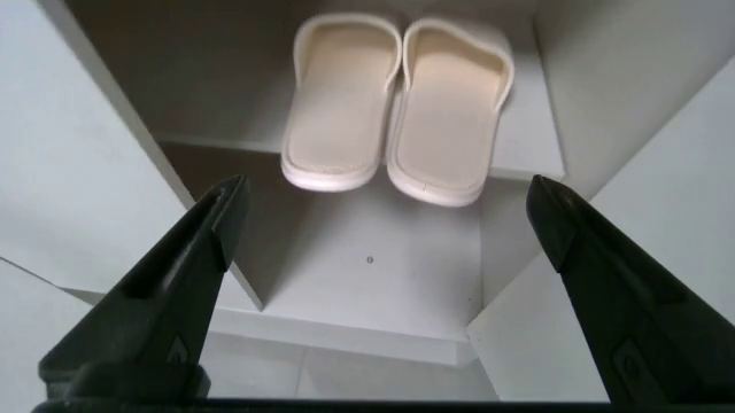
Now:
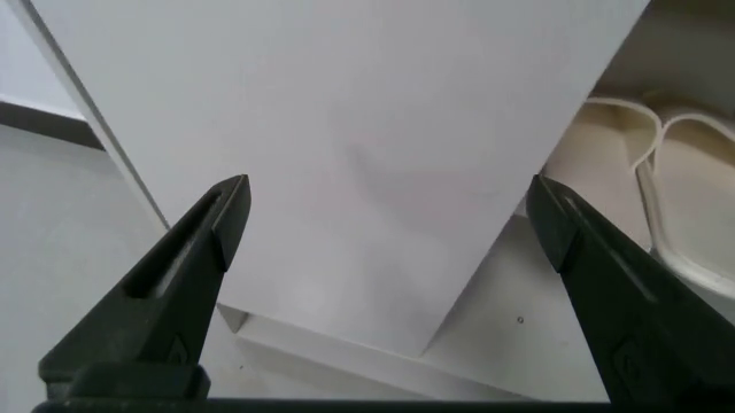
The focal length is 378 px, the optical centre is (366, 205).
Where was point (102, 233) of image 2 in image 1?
out of view
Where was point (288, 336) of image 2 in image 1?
hidden
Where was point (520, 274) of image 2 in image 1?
[374, 215]
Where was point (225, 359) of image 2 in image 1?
hidden
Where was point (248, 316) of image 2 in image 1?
hidden
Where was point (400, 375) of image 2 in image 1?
[282, 331]
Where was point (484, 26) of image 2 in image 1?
out of view
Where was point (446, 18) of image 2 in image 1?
out of view
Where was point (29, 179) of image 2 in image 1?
out of view
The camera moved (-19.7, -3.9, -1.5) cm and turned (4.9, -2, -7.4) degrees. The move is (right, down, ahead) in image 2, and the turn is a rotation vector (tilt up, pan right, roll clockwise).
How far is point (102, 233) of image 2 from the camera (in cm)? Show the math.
Match in image 1: out of view, so can't triangulate
Estimated depth ~ 70.8 cm
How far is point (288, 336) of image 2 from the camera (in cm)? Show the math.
Match in image 1: hidden, so can't triangulate
Estimated depth ~ 61.0 cm
